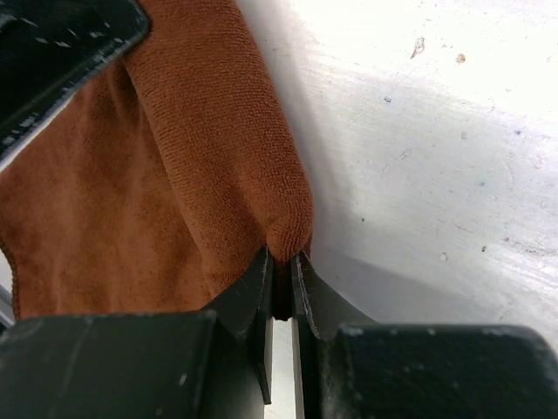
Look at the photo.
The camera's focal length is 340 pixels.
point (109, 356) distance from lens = 3.2cm
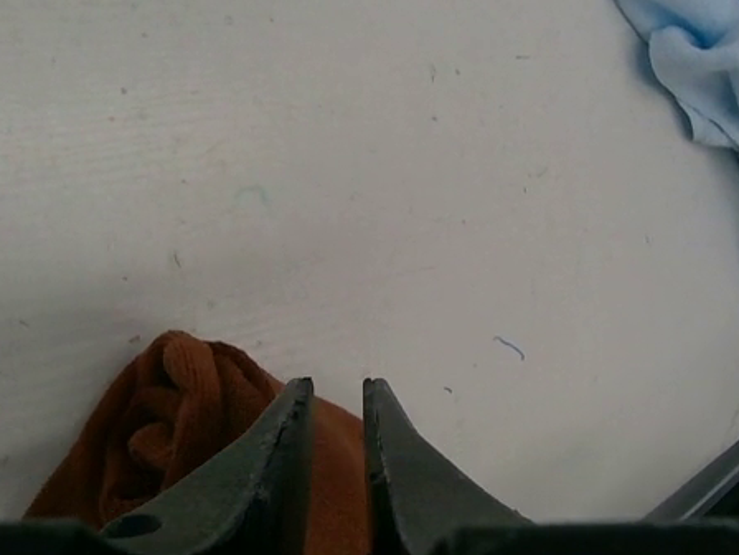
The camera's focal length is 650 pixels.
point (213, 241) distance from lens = 22.5cm
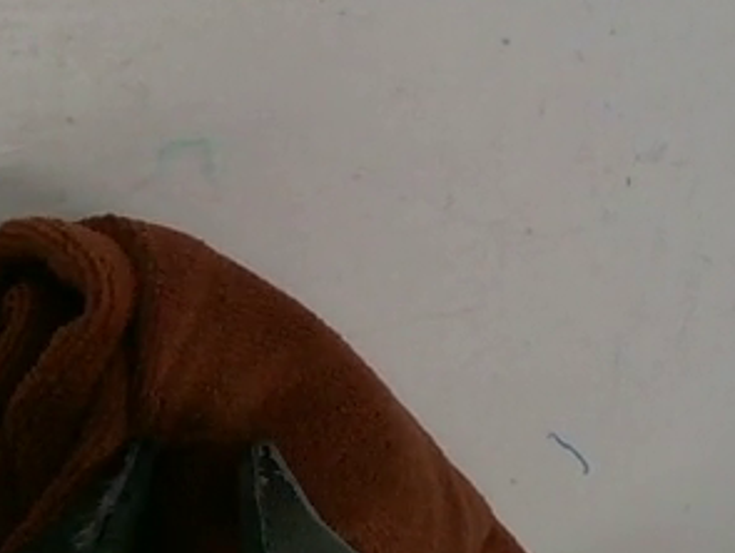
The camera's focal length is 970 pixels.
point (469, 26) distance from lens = 23.5cm
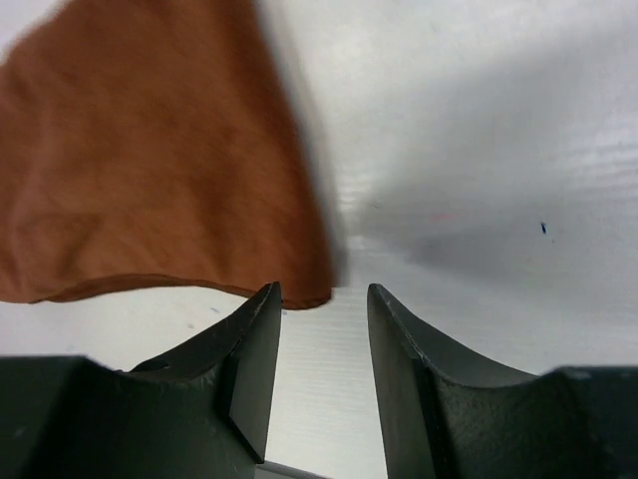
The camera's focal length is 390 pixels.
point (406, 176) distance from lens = 14.7cm
